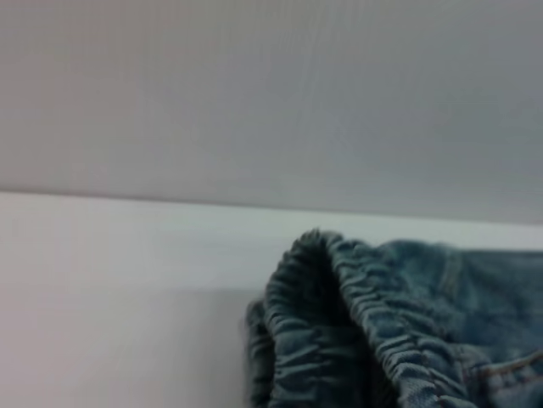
Pixel column 69, row 340 sits 25.9 cm from the camera.
Pixel column 73, row 160 lies at roughly 32.7 cm from the camera.
The picture puts pixel column 354, row 118 at a depth of 31.9 cm.
